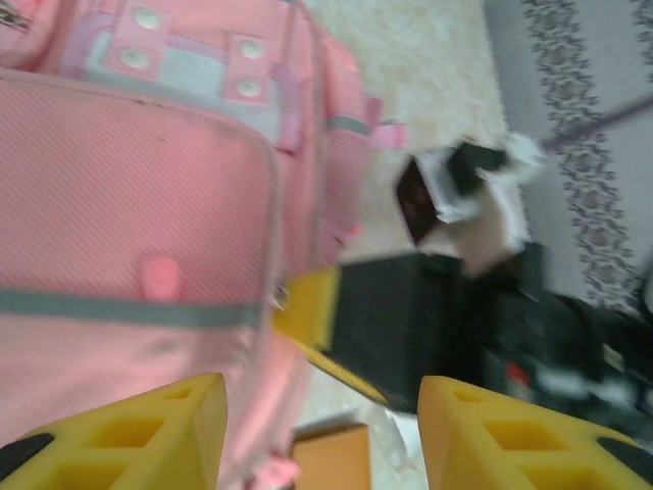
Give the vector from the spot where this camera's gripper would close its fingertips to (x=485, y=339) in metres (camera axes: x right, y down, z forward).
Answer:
(0.056, -0.003, 0.044)

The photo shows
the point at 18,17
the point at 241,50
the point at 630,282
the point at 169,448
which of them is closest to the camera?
the point at 169,448

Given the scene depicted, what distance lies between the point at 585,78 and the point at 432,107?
0.303 meters

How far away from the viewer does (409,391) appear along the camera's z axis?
5.67 inches

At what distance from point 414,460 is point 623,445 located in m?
0.372

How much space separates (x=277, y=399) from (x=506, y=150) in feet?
0.496

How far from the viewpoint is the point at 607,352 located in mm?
158

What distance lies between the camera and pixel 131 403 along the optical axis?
0.075 metres

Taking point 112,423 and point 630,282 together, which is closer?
point 112,423

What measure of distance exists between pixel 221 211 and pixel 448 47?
523mm

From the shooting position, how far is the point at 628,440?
6.4cm

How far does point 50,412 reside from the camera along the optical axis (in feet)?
0.466

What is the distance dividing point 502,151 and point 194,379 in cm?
16.8

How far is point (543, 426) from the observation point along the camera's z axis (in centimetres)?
7.0

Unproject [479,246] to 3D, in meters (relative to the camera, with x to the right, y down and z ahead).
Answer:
(0.071, -0.001, 0.178)

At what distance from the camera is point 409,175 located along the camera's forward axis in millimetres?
209

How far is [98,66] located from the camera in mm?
207

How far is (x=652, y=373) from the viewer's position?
0.156m

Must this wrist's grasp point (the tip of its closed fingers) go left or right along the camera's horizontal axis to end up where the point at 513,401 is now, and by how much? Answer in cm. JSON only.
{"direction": "right", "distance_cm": 3.7}

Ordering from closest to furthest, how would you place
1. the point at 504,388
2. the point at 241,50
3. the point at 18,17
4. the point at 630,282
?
the point at 504,388 < the point at 18,17 < the point at 241,50 < the point at 630,282

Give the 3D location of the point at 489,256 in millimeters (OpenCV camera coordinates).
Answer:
(71, 3, 167)

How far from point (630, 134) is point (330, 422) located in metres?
0.598

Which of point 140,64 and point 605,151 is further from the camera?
point 605,151

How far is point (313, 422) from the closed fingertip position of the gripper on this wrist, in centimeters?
25.3

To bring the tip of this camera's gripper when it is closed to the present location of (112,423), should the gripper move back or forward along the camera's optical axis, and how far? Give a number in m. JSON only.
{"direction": "back", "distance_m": 0.022}

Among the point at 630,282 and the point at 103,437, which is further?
the point at 630,282

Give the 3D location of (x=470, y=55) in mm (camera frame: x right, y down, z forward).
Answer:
(229, -292, 603)
